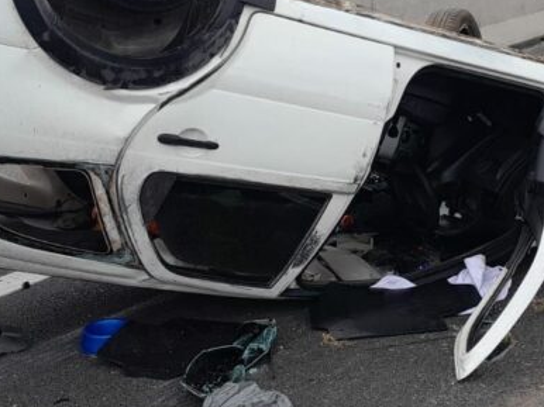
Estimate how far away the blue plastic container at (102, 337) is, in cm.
485.5
